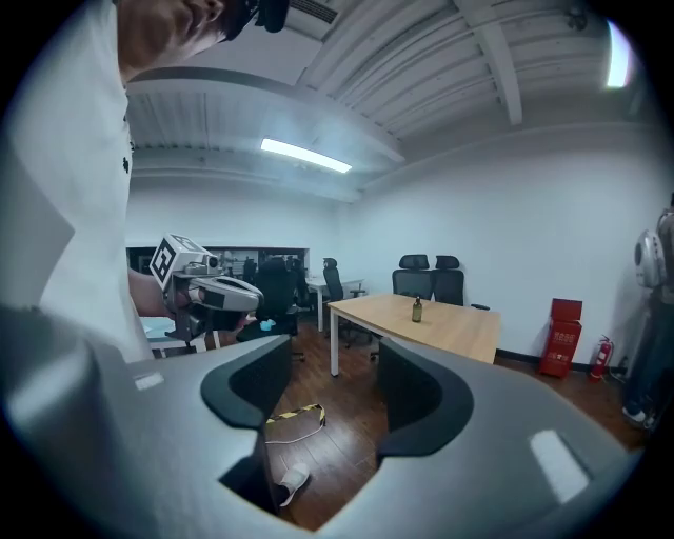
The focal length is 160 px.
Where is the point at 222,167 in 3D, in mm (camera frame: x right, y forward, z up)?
(-1478, 1578, 1282)

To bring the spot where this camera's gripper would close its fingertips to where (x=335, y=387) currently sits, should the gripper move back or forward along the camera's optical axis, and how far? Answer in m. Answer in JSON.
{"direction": "forward", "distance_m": 1.061}

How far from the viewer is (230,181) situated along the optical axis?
2041 millimetres

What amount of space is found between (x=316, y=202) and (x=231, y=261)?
1843 mm

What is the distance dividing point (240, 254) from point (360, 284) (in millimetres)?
2063

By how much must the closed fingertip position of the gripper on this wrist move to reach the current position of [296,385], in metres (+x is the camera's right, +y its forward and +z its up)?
(-0.347, 1.049, -0.965)

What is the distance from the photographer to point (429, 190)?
164.5 centimetres

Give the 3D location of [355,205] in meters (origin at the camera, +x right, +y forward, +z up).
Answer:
(0.329, 2.826, 1.146)

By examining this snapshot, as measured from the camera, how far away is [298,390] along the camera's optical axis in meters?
1.11

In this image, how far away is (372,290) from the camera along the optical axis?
2581 millimetres

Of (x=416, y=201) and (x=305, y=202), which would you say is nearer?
(x=416, y=201)

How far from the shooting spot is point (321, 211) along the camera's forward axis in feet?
9.75

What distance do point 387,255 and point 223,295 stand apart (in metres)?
2.32

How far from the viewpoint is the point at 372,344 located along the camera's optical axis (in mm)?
1888

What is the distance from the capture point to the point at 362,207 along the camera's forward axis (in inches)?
105.60

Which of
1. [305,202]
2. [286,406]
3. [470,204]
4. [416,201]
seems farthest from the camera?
[305,202]

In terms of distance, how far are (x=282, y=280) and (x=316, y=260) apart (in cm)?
154.0

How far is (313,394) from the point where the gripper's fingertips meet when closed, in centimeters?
139.2

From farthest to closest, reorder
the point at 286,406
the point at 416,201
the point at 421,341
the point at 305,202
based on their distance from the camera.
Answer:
the point at 305,202
the point at 416,201
the point at 286,406
the point at 421,341

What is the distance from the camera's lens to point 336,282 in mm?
2065

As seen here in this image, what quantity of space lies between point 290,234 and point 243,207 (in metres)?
0.88

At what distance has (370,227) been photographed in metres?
2.57

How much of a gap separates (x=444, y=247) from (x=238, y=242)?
2.82m

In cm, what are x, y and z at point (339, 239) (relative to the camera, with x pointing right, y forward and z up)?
(4.0, 324.8, 57.9)

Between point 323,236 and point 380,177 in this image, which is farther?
point 323,236

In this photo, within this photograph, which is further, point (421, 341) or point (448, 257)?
point (448, 257)

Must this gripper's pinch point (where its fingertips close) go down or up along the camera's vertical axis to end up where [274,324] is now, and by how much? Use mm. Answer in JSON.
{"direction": "down", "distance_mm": 453}
